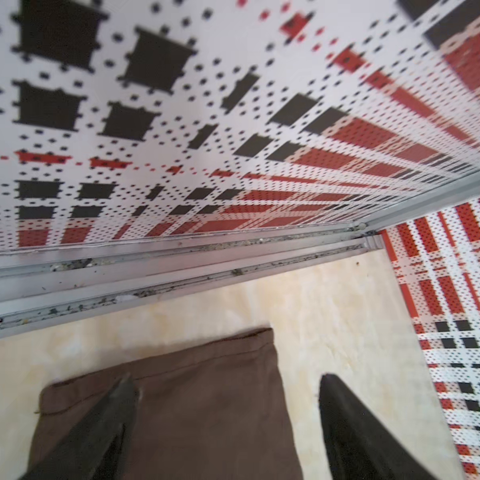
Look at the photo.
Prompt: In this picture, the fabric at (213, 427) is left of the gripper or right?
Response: Left.

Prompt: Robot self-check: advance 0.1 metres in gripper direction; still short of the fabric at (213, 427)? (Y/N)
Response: N.

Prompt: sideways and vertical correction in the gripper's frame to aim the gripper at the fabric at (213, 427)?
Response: 0.012 metres to the left; 0.161 metres down.

